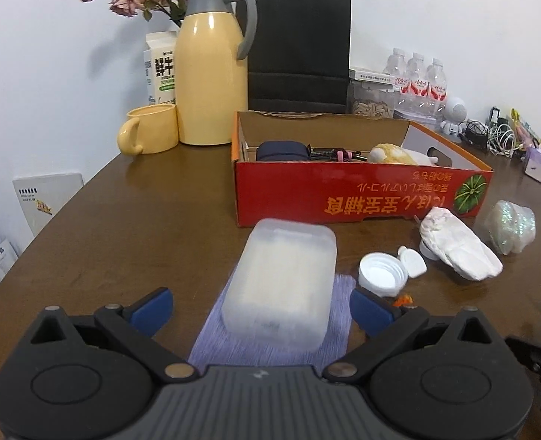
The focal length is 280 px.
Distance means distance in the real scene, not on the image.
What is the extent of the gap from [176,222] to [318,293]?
18.3 cm

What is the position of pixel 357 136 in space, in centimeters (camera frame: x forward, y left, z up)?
(46.6, -15.6, 14.9)

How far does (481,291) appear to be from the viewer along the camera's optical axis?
0.202m

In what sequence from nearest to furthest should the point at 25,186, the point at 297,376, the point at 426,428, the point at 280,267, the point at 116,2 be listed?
the point at 426,428 → the point at 297,376 → the point at 280,267 → the point at 116,2 → the point at 25,186

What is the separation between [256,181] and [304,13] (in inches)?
18.79

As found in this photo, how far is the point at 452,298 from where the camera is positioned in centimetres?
19.7

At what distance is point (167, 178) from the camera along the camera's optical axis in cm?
37.7

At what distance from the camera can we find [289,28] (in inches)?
19.60

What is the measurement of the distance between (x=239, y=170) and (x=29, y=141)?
100.0 cm

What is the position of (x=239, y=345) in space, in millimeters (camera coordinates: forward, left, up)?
(161, 19, -78)

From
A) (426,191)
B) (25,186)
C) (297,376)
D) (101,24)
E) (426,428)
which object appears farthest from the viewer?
(25,186)

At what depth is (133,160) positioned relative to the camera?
0.440 metres

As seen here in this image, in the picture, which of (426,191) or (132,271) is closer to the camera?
(132,271)

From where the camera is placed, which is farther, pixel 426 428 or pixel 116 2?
pixel 116 2

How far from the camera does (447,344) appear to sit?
0.206 ft

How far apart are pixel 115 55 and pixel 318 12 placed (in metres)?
0.552

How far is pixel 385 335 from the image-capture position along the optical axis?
76mm

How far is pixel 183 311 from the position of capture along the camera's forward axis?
0.624 ft

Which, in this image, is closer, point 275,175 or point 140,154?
point 275,175

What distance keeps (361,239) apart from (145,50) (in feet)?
1.854

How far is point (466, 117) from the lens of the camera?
26.76 inches

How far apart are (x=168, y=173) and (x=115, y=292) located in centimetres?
23.1

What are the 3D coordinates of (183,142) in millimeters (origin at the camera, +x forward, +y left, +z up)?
(499, 165, 148)
